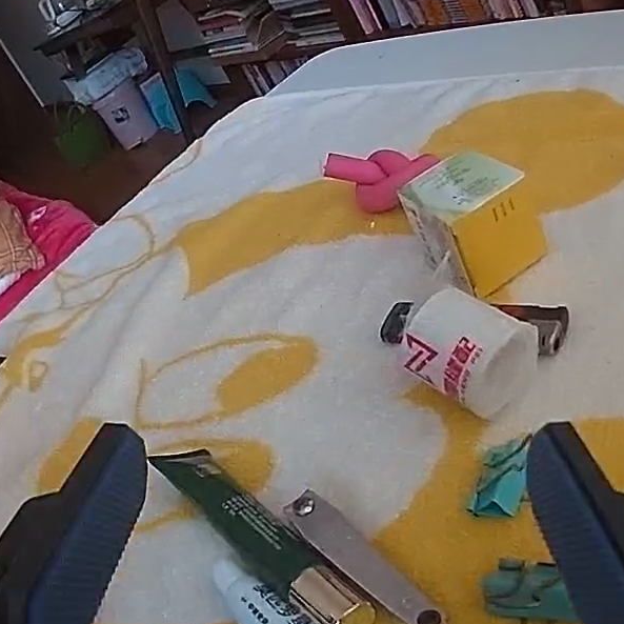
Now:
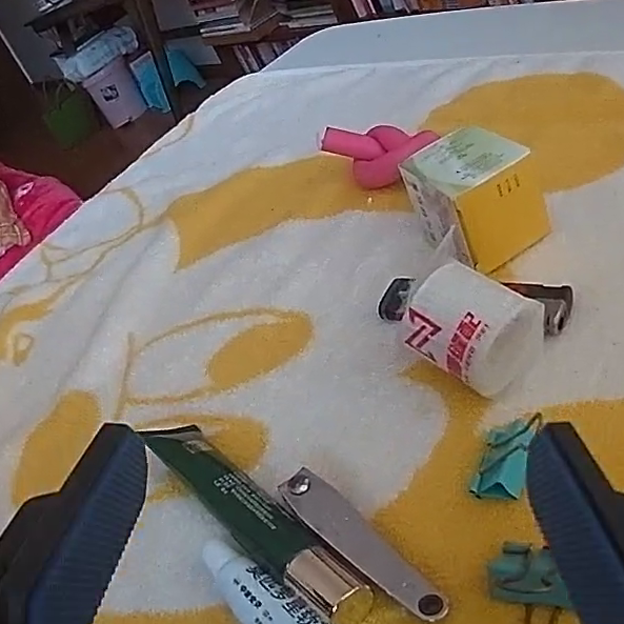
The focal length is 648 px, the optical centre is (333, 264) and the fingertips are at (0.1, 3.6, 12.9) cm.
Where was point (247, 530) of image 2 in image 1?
[253, 550]
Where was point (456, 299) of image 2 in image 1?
[451, 324]
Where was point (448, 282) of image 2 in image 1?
[444, 307]
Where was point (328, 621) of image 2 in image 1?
out of view
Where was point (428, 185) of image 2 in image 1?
[426, 211]
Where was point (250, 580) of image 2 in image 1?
[258, 598]
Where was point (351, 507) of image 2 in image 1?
[354, 527]
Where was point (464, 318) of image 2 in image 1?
[459, 342]
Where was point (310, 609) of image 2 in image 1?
out of view
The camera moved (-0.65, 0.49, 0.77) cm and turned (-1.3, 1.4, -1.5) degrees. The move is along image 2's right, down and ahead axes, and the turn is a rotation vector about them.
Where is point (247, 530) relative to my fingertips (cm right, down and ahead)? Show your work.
In image 1: (253, 550)
Lens distortion: large, but it has little effect on this depth
With the camera's turn undone = (253, 550) rotated by (1.3, -1.4, 1.5) degrees = (230, 531)
Parallax in x = 230 - 247 = -17 px
Pixels from centre = 230 - 333 = -103 px
Depth = (focal length · move right - pixels from centre · move ahead) / parallax = (648 · (-0.65) - (-103) · 0.77) / (-17) = (-421.2 - (-79.31)) / (-17) = -341.89 / (-17) = 20.1 cm
Right of the camera ≈ -2.9 cm
Down from the camera ≈ 8.8 cm
From the fingertips = (right, down, depth) - fingertips = (-2.9, 8.8, 20.1) - (0.1, 3.6, 12.9) = (-3.0, 5.2, 7.2) cm
Is that point where the fingertips would close? no
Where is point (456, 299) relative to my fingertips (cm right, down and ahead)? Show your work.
In image 1: (451, 324)
Lens distortion: small
With the camera's turn undone = (451, 324) rotated by (1.3, -1.4, 1.5) degrees = (433, 312)
Parallax in x = 433 - 456 = -23 px
Pixels from centre = 433 - 333 = 100 px
Depth = (focal length · move right - pixels from centre · move ahead) / parallax = (648 · (-0.65) - 100 · 0.77) / (-23) = (-421.2 - 77) / (-23) = -498.2 / (-23) = 21.7 cm
Right of the camera = (x - centre x) · depth / focal length = (456 - 333) · 21.7 / 648 = 4.1 cm
Down from the camera = (y - centre y) · depth / focal length = (299 - 264) · 21.7 / 648 = 1.2 cm
From the fingertips = (right, down, depth) - fingertips = (4.1, 1.2, 21.7) - (0.1, 3.6, 12.9) = (4.0, -2.4, 8.8) cm
Is that point where the fingertips would close? no
